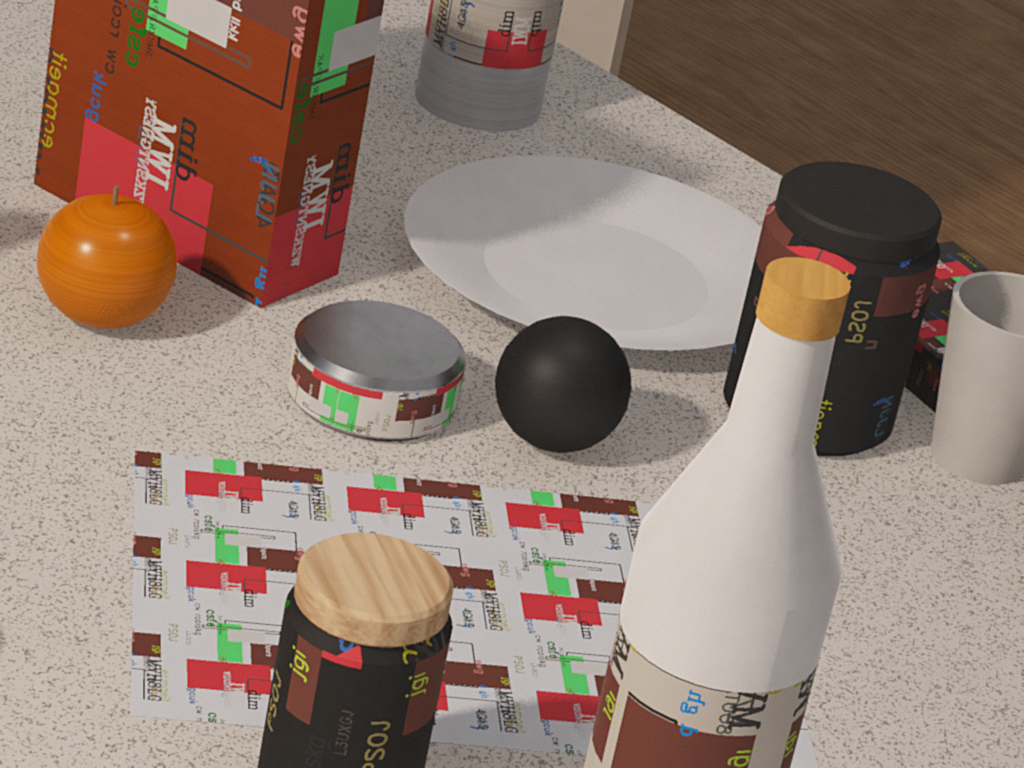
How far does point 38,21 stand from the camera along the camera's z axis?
1945mm

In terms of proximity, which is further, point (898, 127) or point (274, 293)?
point (898, 127)

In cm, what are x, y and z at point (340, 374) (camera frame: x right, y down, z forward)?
(-8.2, -0.5, 158.2)

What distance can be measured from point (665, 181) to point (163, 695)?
582mm

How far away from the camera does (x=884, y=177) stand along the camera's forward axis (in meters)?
1.658

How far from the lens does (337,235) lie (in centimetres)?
172.0

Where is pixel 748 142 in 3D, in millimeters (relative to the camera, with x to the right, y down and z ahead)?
(266, -271, 3711)

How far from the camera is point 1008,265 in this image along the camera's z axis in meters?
3.554

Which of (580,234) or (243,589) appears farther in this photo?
(580,234)

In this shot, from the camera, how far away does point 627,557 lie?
1546mm

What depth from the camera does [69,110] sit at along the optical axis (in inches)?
68.15

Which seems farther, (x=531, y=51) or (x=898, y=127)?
(x=898, y=127)

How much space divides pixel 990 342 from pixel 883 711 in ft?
0.763

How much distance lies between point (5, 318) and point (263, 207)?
14.1 cm

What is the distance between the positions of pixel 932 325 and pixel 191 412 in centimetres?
40.8

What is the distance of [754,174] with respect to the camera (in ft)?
6.349

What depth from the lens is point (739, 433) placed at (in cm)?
117.5
